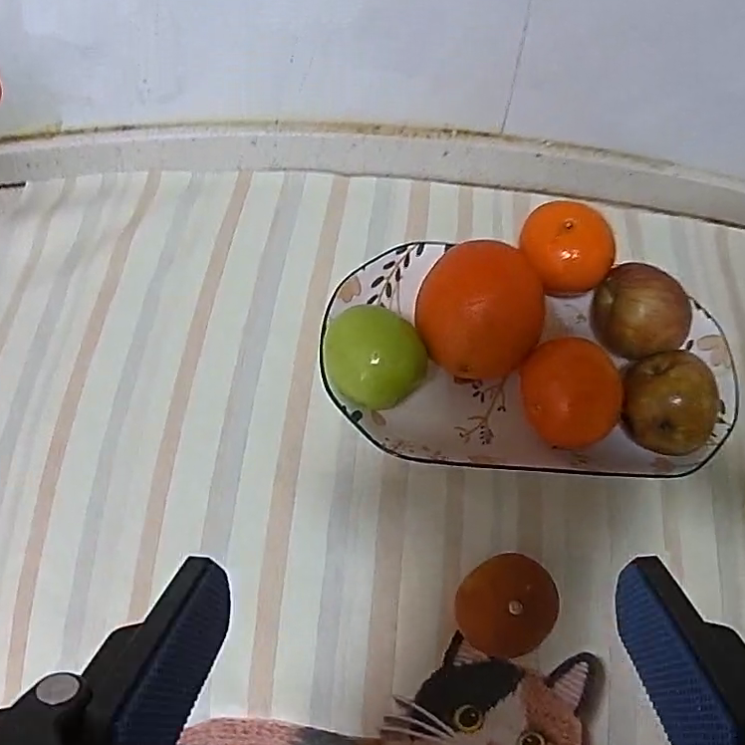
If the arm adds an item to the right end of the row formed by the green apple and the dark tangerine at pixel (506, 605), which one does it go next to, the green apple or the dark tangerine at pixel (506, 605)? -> the dark tangerine
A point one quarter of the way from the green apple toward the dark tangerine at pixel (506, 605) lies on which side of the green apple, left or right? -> right
